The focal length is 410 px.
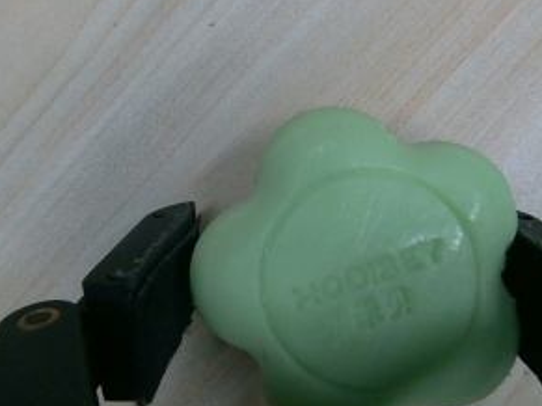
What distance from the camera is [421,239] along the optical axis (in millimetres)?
62

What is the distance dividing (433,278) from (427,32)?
0.240 ft

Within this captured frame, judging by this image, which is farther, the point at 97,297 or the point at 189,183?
the point at 189,183

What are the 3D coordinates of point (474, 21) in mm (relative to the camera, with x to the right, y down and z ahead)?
(55, -49, 104)

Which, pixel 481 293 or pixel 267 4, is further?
pixel 267 4

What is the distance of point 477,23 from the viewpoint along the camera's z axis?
0.342ft

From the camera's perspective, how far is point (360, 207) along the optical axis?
2.45 inches

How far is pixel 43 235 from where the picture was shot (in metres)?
0.109

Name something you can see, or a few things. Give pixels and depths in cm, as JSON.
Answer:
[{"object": "green soap", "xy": [362, 278], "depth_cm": 6.3}]

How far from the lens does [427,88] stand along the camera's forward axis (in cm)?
10.5

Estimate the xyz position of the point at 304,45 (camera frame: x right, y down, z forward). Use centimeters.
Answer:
(0.9, -4.2, 10.6)

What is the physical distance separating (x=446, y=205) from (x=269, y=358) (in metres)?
0.038

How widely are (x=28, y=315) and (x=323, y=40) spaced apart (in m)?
0.090

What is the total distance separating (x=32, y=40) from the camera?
0.361ft

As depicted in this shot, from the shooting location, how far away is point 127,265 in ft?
0.224

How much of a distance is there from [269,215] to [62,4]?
89 mm

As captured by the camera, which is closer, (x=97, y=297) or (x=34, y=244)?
(x=97, y=297)

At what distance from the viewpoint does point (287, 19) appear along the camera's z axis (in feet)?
0.350
